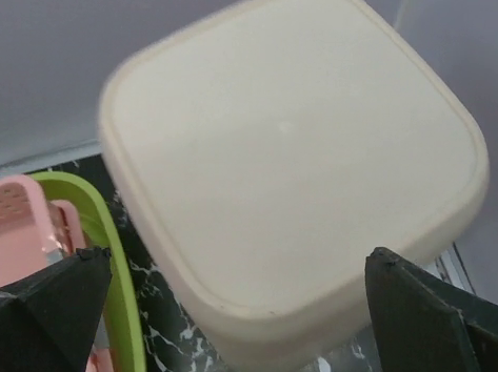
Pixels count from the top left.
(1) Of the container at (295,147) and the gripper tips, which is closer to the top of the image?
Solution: The container at (295,147)
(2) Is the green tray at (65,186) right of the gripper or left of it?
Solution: Left
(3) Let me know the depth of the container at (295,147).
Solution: 9.1 inches
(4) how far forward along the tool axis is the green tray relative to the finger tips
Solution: 8.3 inches
